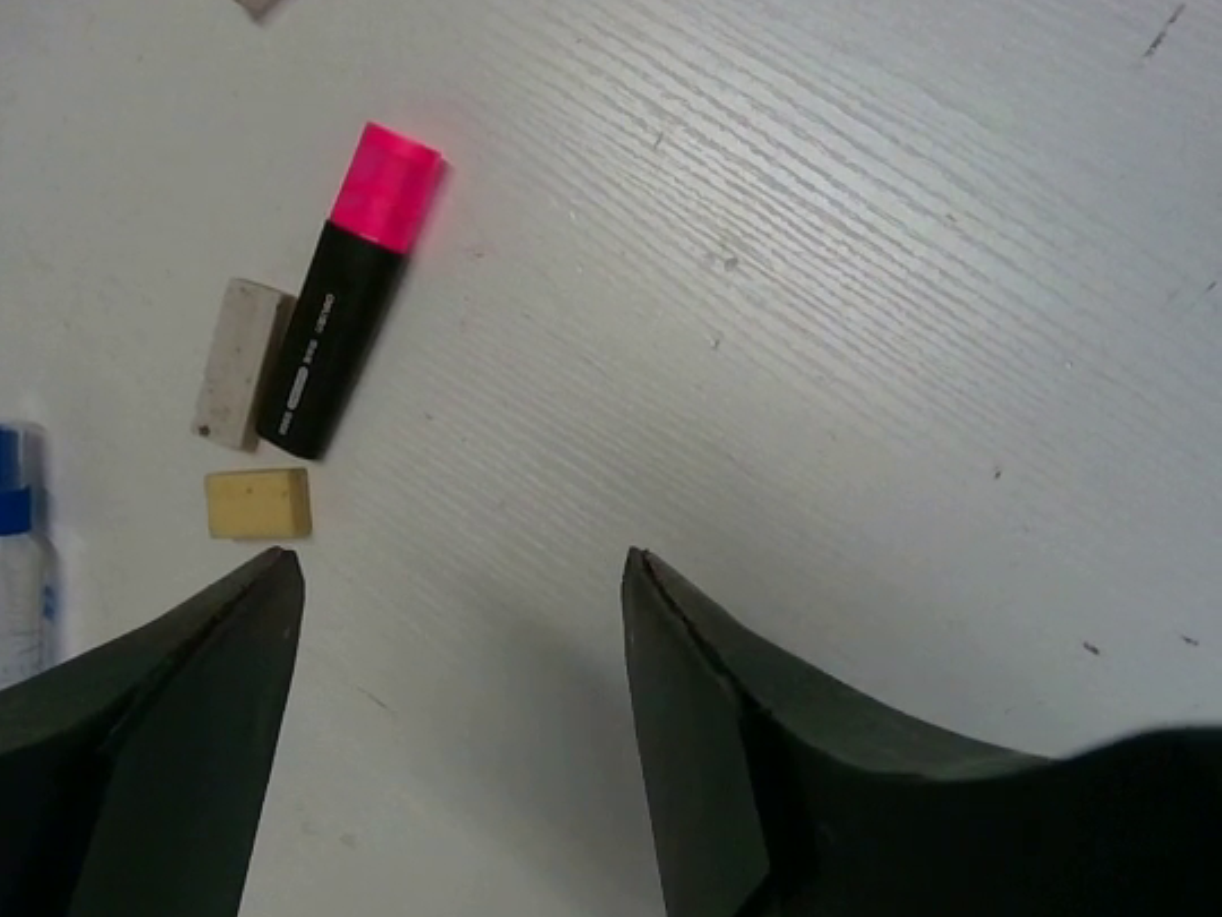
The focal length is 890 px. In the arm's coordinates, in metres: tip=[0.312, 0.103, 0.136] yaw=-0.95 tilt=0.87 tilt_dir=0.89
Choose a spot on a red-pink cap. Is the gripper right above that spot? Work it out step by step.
Red-pink cap: at (394, 173)
Going straight down, the gripper lands at: (602, 502)
Offset right in the picture ≈ -0.061 m
Offset up in the picture ≈ 0.097 m
Picture right, in the arm's axes = (cos(yaw), sin(yaw)) = (cos(-0.95), sin(-0.95)) = (0.582, -0.813)
Picture up, in the arm's axes = (-sin(yaw), cos(yaw)) = (0.813, 0.582)
Move = offset right × picture right + offset up × picture up = -0.061 × (0.582, -0.813) + 0.097 × (0.813, 0.582) = (0.043, 0.106) m
Goal = tip + move = (0.312, 0.103) + (0.043, 0.106) = (0.355, 0.209) m
Distance to move = √(0.043² + 0.106²) = 0.114 m
Lined up (within 0.02 m)? 0.114 ≥ 0.02, so no
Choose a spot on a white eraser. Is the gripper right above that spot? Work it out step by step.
White eraser: at (254, 309)
Going straight down, the gripper lands at: (602, 502)
Offset right in the picture ≈ -0.112 m
Offset up in the picture ≈ 0.059 m
Picture right, in the arm's axes = (cos(yaw), sin(yaw)) = (cos(-0.95), sin(-0.95)) = (0.582, -0.813)
Picture up, in the arm's axes = (-sin(yaw), cos(yaw)) = (0.813, 0.582)
Move = offset right × picture right + offset up × picture up = -0.112 × (0.582, -0.813) + 0.059 × (0.813, 0.582) = (-0.017, 0.125) m
Goal = tip + move = (0.312, 0.103) + (-0.017, 0.125) = (0.295, 0.228) m
Distance to move = √((-0.017)² + 0.125²) = 0.126 m
Lined up (within 0.02 m)? 0.126 ≥ 0.02, so no
